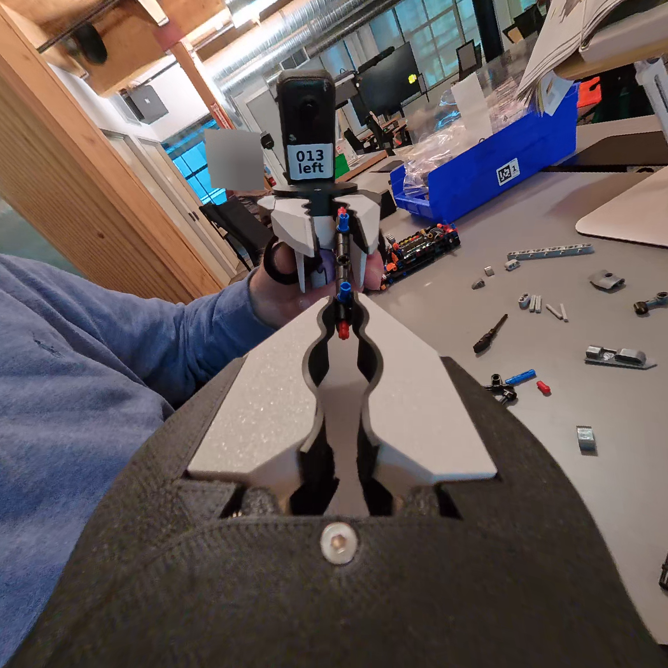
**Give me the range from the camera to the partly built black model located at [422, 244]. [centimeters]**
roughly 49.2 cm

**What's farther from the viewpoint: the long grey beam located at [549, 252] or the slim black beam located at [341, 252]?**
the long grey beam

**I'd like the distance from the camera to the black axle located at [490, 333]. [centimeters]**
roughly 30.1 cm

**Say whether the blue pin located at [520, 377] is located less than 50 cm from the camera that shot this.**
yep

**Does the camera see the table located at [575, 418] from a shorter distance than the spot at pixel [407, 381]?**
nope

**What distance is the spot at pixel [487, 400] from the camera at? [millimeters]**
roughly 79 mm

